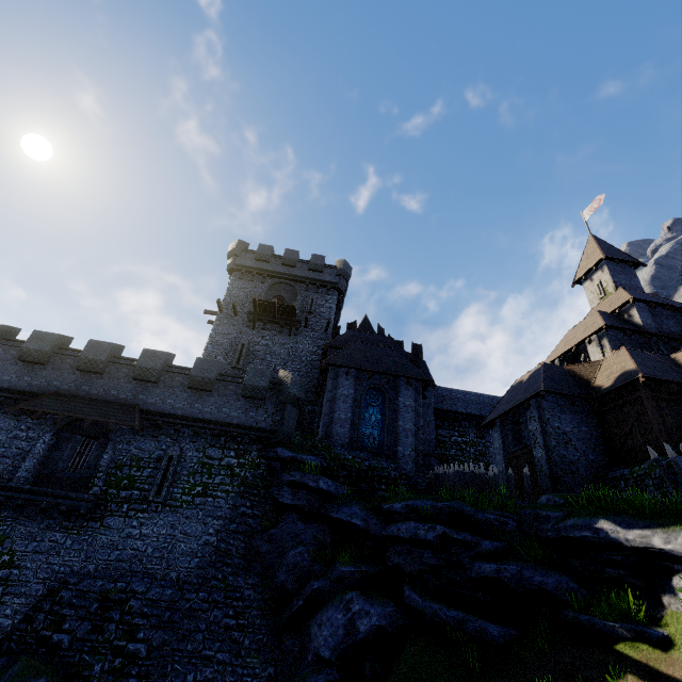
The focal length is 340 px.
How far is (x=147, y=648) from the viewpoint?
13461mm

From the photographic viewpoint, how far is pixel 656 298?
26.2 meters

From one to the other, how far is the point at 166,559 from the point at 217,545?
2238mm

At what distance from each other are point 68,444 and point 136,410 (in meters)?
3.79

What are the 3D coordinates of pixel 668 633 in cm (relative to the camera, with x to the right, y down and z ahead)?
(849, 758, 884)

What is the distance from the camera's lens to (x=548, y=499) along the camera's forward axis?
14.2 meters

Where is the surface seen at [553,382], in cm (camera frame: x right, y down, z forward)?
(1243, 240, 1994)

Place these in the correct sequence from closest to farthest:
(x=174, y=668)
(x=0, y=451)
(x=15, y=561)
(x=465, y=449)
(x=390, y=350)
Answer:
1. (x=174, y=668)
2. (x=15, y=561)
3. (x=0, y=451)
4. (x=390, y=350)
5. (x=465, y=449)

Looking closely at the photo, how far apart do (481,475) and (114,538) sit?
1761 cm

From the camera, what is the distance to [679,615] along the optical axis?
8891mm

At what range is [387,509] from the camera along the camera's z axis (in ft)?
49.8

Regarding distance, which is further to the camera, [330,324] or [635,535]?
[330,324]

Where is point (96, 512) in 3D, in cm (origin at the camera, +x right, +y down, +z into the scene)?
(-1147, 802, 1599)

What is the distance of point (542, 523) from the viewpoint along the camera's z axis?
40.5ft

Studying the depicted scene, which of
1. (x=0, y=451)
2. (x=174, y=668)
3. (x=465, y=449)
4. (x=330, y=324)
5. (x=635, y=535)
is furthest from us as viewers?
(x=465, y=449)

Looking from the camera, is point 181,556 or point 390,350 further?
point 390,350

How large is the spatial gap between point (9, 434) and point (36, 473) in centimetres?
253

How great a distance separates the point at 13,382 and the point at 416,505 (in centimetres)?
2135

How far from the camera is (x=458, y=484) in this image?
679 inches

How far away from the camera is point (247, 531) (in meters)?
16.3

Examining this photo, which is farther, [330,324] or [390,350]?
[330,324]

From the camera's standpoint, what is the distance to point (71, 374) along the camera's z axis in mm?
18641

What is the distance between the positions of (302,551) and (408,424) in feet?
28.8
